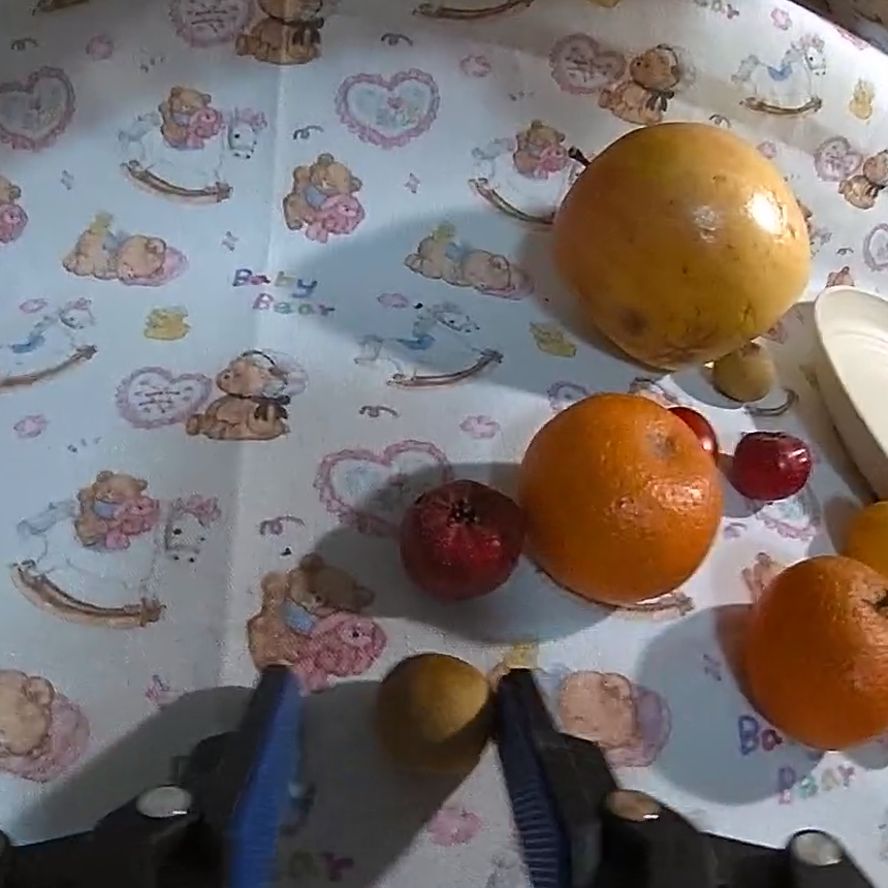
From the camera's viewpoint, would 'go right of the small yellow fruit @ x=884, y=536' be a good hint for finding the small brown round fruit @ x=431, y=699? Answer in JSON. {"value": "no"}
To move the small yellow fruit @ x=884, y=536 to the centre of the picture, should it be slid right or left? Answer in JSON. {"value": "left"}
